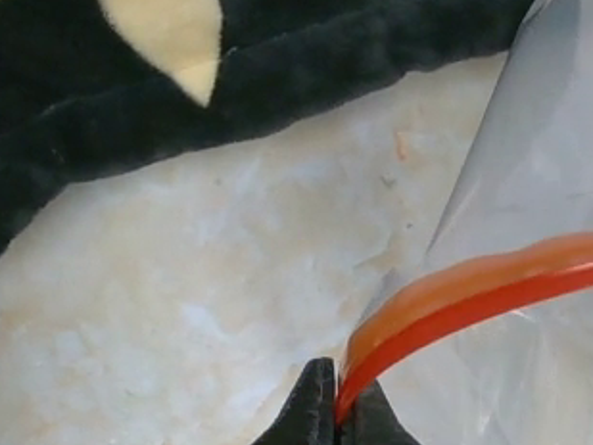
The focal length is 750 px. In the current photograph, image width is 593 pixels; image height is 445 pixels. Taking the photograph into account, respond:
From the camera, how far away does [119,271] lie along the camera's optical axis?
14.58 inches

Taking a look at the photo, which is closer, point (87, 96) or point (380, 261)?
point (87, 96)

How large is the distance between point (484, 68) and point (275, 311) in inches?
6.11

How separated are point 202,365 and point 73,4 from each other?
0.577 ft

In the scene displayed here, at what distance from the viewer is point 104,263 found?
372 mm

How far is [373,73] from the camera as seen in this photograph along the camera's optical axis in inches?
12.03

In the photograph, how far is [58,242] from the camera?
37.6 cm

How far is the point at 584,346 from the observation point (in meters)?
0.333

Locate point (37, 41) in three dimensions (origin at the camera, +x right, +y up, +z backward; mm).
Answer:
(-87, 61, -263)

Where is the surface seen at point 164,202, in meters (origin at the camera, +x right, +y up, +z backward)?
(-0.064, 0.009, -0.373)

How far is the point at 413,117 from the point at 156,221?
13.5 cm

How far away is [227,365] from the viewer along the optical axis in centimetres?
35.8

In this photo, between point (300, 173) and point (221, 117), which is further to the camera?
point (300, 173)

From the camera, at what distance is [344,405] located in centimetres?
11.8

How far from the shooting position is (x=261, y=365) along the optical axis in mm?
356

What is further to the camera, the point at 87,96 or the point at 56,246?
the point at 56,246

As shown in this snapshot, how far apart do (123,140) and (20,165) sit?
0.042m

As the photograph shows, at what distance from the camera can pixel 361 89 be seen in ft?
1.018

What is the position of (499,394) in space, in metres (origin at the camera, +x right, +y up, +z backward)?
(0.092, -0.078, -0.329)

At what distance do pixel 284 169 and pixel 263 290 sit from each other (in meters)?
0.060
